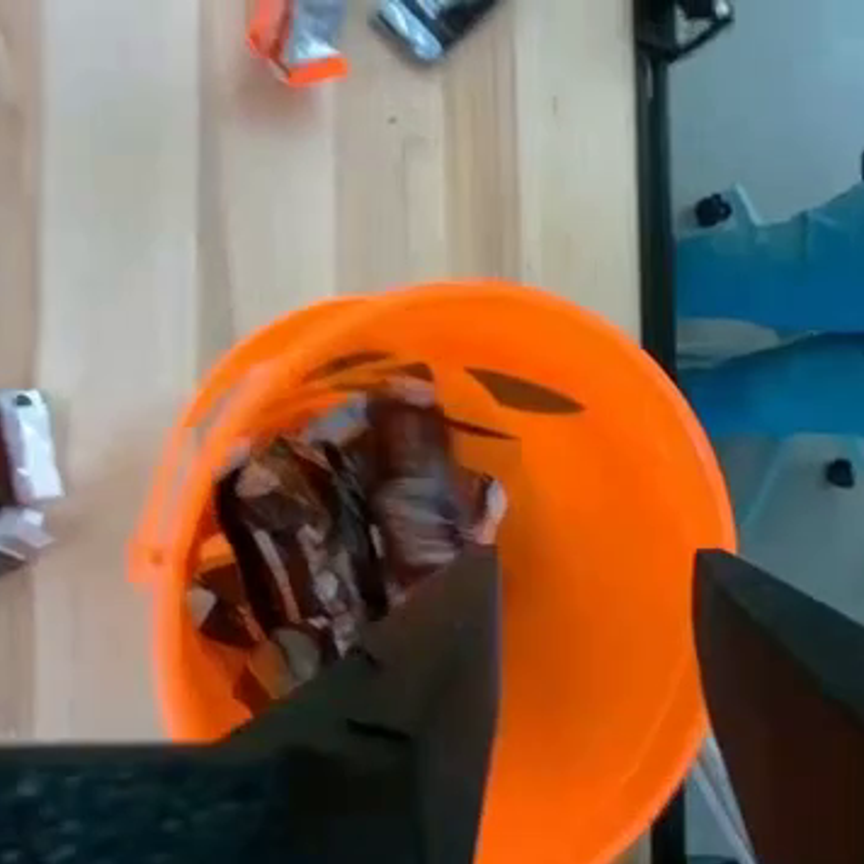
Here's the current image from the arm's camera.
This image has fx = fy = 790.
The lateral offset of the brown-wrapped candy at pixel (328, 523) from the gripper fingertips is 6.8 centimeters to the left.
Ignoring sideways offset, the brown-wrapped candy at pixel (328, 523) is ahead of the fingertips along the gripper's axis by 11.0 centimeters.
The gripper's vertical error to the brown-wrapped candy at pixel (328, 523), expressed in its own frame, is 4.4 centimeters down.
